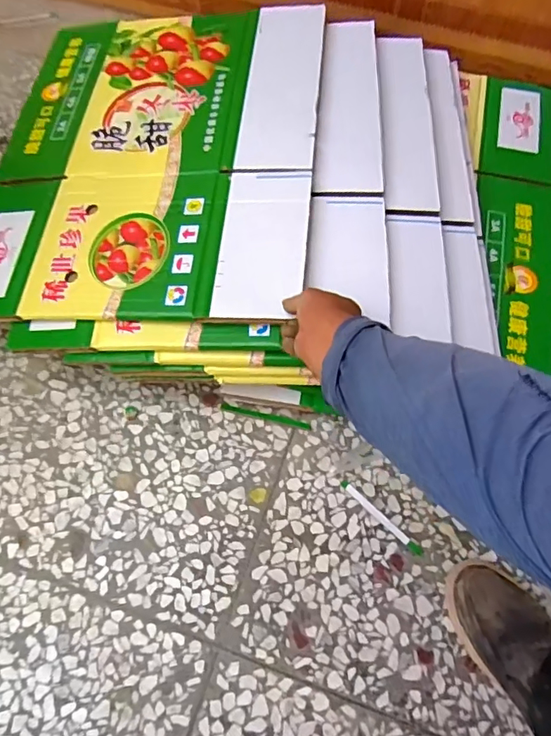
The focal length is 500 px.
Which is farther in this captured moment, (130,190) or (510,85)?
(510,85)

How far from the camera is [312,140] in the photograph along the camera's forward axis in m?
0.73

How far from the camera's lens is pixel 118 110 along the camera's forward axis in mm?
795

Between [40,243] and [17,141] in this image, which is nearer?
[40,243]

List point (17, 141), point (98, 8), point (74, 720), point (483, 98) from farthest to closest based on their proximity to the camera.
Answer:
point (98, 8) → point (483, 98) → point (17, 141) → point (74, 720)

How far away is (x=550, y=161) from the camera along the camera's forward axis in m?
0.83

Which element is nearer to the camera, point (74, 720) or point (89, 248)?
point (74, 720)

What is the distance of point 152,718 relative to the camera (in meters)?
0.57

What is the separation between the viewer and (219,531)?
0.65 m

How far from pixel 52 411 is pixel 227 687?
428mm

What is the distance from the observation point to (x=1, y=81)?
978 mm

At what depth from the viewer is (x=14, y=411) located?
71.0 cm

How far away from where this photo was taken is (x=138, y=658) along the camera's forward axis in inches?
23.32

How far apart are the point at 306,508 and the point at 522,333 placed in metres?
0.38

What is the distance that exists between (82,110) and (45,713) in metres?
0.85

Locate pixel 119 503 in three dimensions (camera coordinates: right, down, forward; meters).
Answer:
(-0.208, 0.180, 0.661)

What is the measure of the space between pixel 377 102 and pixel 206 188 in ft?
1.01

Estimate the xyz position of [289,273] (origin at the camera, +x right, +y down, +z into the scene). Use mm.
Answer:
(18, -121, 635)

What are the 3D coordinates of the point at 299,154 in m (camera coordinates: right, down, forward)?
(0.034, -0.309, 0.717)

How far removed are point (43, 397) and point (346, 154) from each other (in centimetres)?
56.2

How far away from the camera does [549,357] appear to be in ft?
2.23

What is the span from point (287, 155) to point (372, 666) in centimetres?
68.2

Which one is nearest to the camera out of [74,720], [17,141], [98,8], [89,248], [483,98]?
[74,720]
